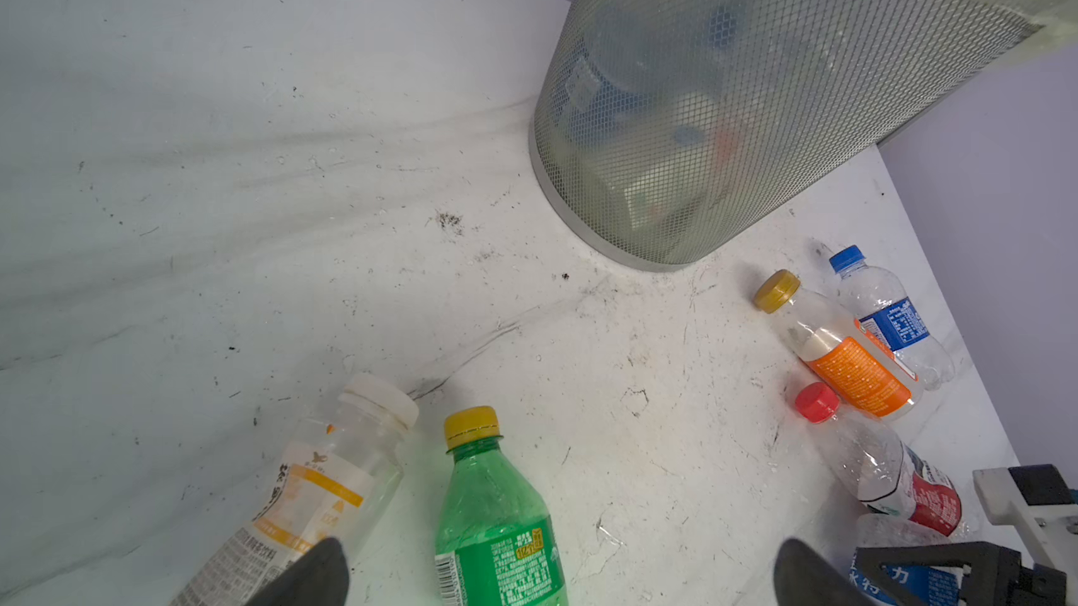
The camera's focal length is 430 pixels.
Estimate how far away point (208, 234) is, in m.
0.254
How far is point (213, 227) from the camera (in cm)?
25.7
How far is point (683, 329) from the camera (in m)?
0.382
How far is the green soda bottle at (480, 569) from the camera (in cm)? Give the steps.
Physical size ≈ 5.8 cm
Opposite edges: (439, 579), (557, 551)
Apparent size = √((557 − 439)² + (579 − 551)²) = 121 px
Depth = focal length × physical size / apparent size = 430 × 5.8 / 121 = 20.6 cm
